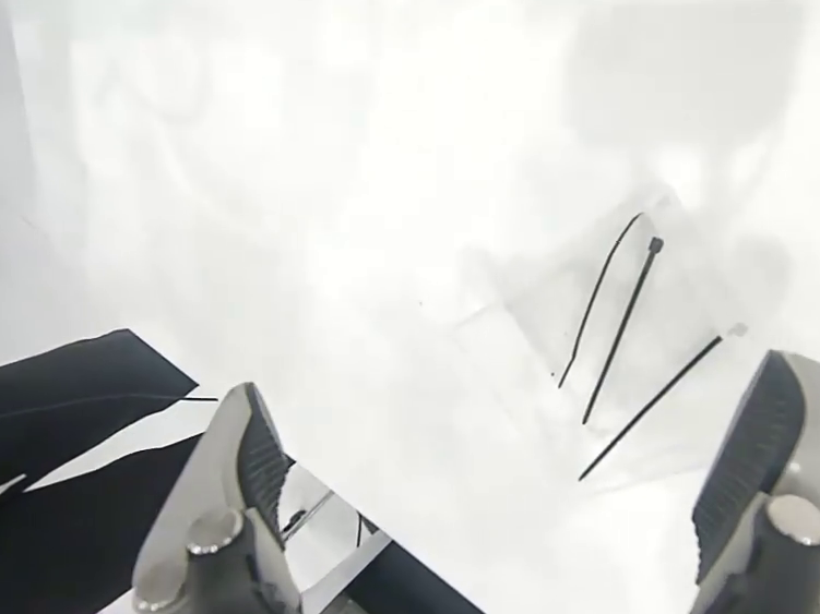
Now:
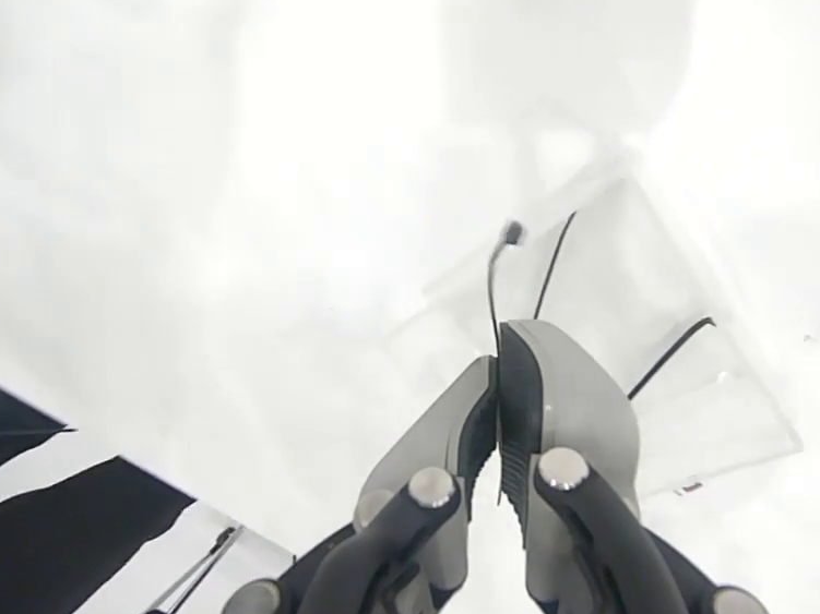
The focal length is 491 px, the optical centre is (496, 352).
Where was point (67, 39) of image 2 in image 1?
[245, 81]
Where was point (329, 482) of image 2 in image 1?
[400, 452]
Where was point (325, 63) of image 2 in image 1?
[433, 101]
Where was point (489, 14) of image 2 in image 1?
[565, 65]
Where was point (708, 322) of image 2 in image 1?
[741, 328]
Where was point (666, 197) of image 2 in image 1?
[706, 217]
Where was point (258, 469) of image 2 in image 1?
[342, 435]
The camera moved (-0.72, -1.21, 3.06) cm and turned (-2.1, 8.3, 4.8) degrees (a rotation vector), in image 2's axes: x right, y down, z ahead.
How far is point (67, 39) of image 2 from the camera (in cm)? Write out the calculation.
In image 1: (245, 81)
Lens distortion: small
Corrected for the turn = (245, 81) rotated by (2.1, -8.3, -4.8) degrees = (114, 57)
Shift in x = 114 - 67 = 47 px
Pixels from centre = 114 - 496 = -382 px
Depth = (focal length * move right - pixels from centre * move ahead) / shift = (491 * (-0.72) - (-382) * 3.06) / 47 = (-353.52 - (-1168.92)) / 47 = 815.4 / 47 = 17.3 cm
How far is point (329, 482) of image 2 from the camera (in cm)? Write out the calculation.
In image 1: (400, 452)
Lens distortion: small
Corrected for the turn = (400, 452) rotated by (2.1, -8.3, -4.8) degrees = (333, 448)
Shift in y = 448 - 482 = -34 px
Pixels from centre = 448 - 352 = 96 px
Depth = (focal length * move down - pixels from centre * move ahead) / shift = (491 * (-1.21) - 96 * 3.06) / (-34) = (-594.11 - 293.76) / (-34) = -887.87 / (-34) = 26.1 cm
